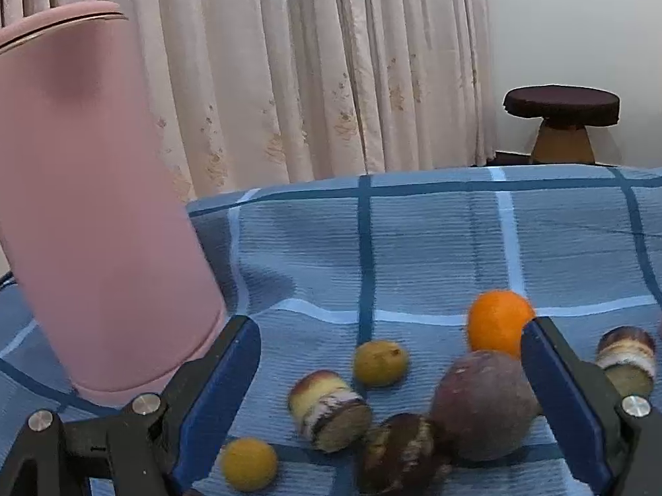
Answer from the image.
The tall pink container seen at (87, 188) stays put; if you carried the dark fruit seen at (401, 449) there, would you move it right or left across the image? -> left
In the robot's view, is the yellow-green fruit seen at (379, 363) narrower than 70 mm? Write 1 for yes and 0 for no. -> 1
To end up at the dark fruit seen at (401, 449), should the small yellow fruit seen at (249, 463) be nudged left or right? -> right
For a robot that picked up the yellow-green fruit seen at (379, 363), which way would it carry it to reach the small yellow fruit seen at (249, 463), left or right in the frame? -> left
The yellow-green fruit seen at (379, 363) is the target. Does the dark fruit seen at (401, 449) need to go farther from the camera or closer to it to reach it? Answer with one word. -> farther
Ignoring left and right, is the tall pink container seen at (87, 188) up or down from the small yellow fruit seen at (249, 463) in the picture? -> up
